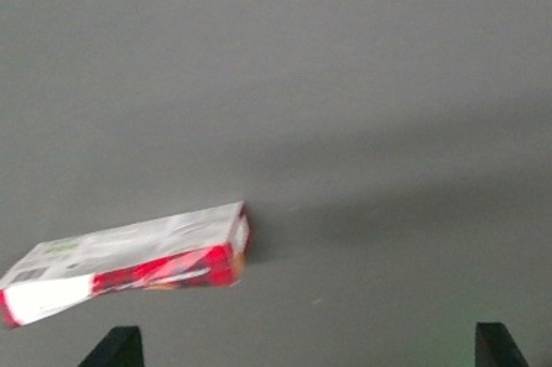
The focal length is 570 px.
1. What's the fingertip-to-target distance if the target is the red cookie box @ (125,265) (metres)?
Around 0.377 m, I'd say.
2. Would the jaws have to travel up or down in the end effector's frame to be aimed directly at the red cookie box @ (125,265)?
It's down.
